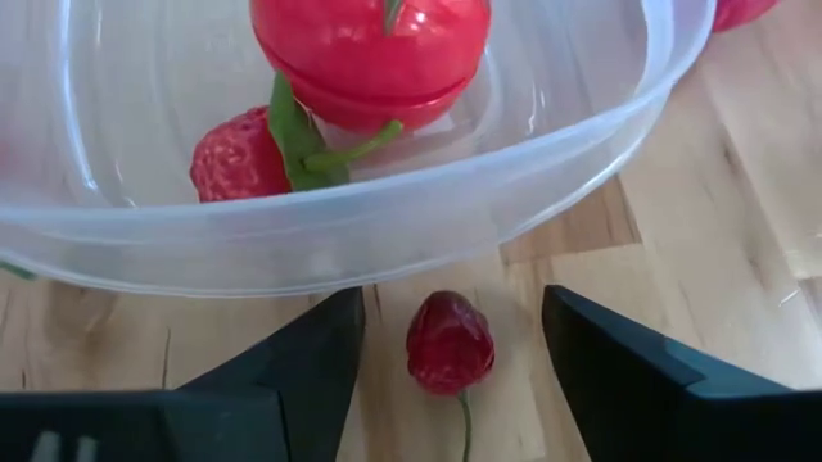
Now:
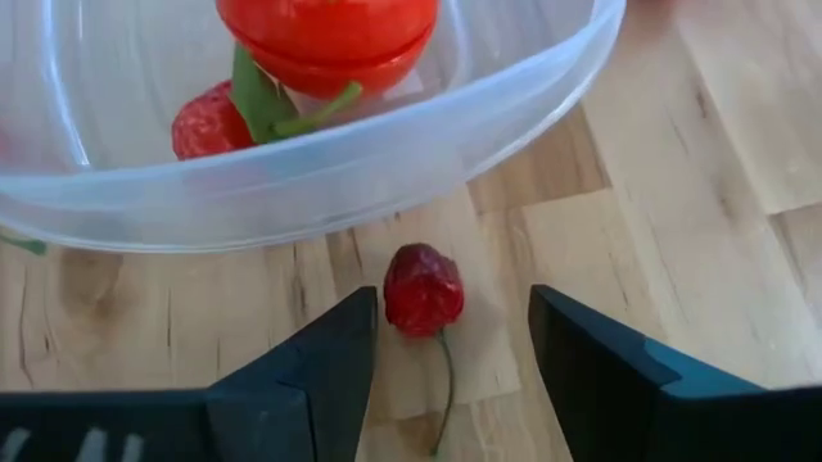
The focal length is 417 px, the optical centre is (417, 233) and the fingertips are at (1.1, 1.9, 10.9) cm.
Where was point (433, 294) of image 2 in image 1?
[460, 349]
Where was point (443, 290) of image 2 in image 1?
[471, 346]
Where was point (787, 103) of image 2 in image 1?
[812, 165]
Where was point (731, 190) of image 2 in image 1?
[762, 254]
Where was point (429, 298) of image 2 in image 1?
[455, 353]
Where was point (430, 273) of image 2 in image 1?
[459, 327]
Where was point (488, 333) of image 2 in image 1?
[514, 390]
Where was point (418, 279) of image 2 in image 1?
[444, 332]
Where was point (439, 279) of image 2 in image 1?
[468, 333]
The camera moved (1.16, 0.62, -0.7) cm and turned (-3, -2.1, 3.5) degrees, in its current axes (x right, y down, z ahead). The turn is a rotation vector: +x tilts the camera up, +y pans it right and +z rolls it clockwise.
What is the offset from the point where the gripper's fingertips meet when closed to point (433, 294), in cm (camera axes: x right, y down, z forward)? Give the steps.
Same point in image 1: (460, 349)
Lens distortion: small
With the camera's turn undone = (460, 349) rotated by (3, 2.1, -3.5) degrees = (481, 323)
Shift in x = 481 - 433 = 48 px
Pixels from centre = 481 - 417 = 64 px
Depth = (focal length * move right - pixels from centre * move ahead) / shift = (417 * 1.16 - 64 * (-0.7)) / 48 = (483.72 - (-44.8)) / 48 = 528.52 / 48 = 11.0 cm
Right of the camera = (x - centre x) * depth / focal length = (433 - 417) * 11.0 / 417 = 0.4 cm
Down from the camera = (y - centre y) * depth / focal length = (294 - 233) * 11.0 / 417 = 1.6 cm
From the fingertips = (right, down, depth) - fingertips = (0.4, 1.6, 11.0) - (1.1, 1.9, 10.9) = (-0.7, -0.3, 0.1) cm
Would closing now pinch that exact spot? yes
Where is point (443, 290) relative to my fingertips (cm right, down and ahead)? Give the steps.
Same point in image 1: (471, 346)
Lens distortion: small
With the camera's turn undone = (471, 346) rotated by (3, 2.1, -3.5) degrees = (492, 320)
Shift in x = 492 - 443 = 49 px
Pixels from centre = 492 - 417 = 75 px
Depth = (focal length * move right - pixels from centre * move ahead) / shift = (417 * 1.16 - 75 * (-0.7)) / 49 = (483.72 - (-52.5)) / 49 = 536.22 / 49 = 10.9 cm
Right of the camera = (x - centre x) * depth / focal length = (443 - 417) * 10.9 / 417 = 0.7 cm
Down from the camera = (y - centre y) * depth / focal length = (290 - 233) * 10.9 / 417 = 1.5 cm
From the fingertips = (right, down, depth) - fingertips = (0.7, 1.5, 10.9) - (1.1, 1.9, 10.9) = (-0.4, -0.4, 0.0) cm
Would closing now pinch that exact spot? yes
